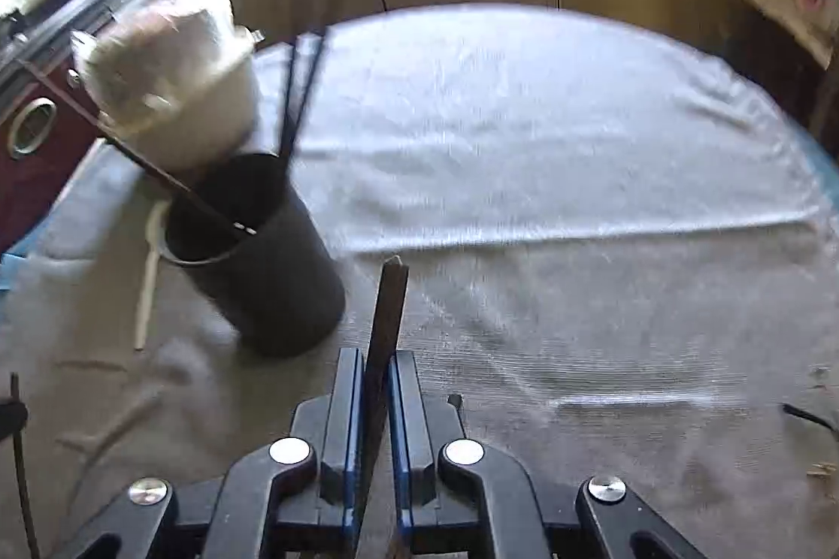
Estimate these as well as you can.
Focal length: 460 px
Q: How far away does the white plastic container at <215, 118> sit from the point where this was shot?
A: 16.2 in
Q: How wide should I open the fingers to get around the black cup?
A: 2.7 in
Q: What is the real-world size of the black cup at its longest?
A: 4.7 in
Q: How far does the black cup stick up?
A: 3.9 in
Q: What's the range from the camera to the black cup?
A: 9.3 in
